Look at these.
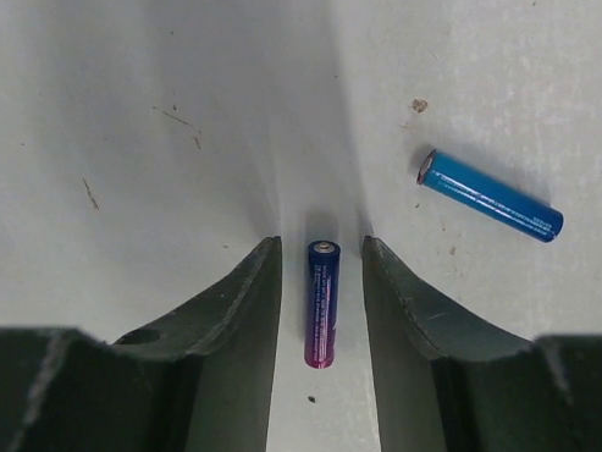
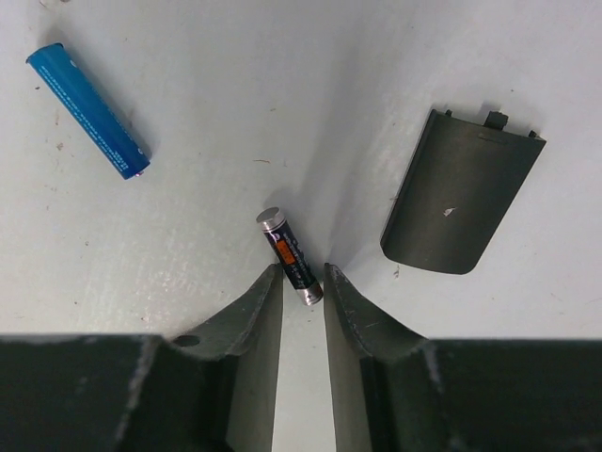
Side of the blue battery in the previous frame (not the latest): right.
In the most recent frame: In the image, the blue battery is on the left.
